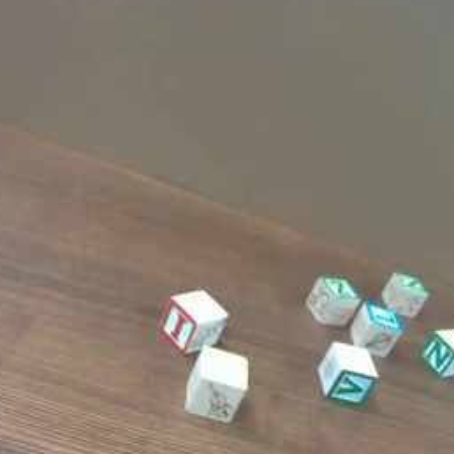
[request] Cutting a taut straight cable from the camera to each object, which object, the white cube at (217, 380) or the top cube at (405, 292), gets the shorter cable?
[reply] the white cube
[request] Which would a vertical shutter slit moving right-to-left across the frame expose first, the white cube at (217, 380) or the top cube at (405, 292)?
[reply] the top cube
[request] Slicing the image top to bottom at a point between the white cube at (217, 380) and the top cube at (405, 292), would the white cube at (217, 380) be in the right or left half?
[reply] left
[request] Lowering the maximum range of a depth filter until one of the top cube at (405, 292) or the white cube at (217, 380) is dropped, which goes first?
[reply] the top cube
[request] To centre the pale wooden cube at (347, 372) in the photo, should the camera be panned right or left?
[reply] right
